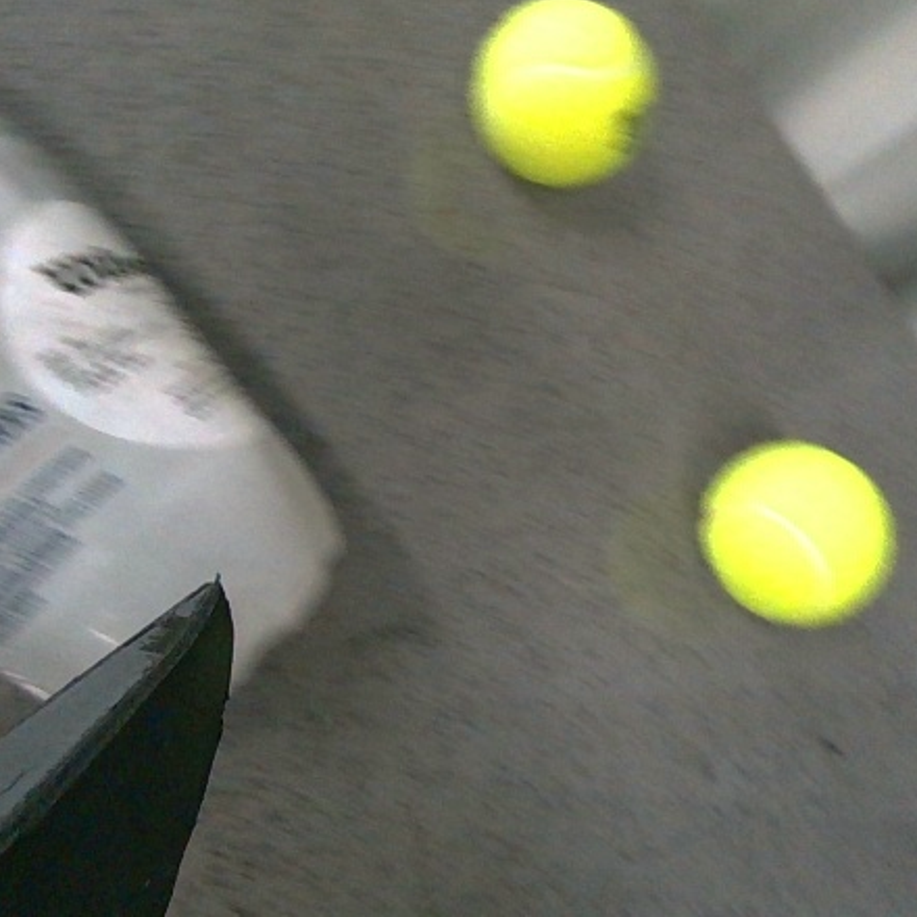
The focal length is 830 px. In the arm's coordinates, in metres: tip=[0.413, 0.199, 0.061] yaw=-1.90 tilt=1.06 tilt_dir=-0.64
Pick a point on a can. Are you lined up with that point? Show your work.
Can: pixel (19, 438)
Going straight down, the gripper lands at: (241, 731)
Gap right in the picture ≈ -0.067 m
Gap up in the picture ≈ 0.046 m
Picture right, in the arm's axes = (cos(yaw), sin(yaw)) = (cos(-1.90), sin(-1.90)) = (-0.323, -0.946)
Picture up, in the arm's axes = (-sin(yaw), cos(yaw)) = (0.946, -0.323)
Move = gap right * picture right + gap up * picture up = -0.067 * (-0.323, -0.946) + 0.046 * (0.946, -0.323) = (0.065, 0.049) m
Goal = tip + move = (0.413, 0.199) + (0.065, 0.049) = (0.478, 0.248) m
Length of the move = sqrt(0.065^2 + 0.049^2) = 0.081 m
Lined up (within 0.02 m)? 0.081 >= 0.02, so no
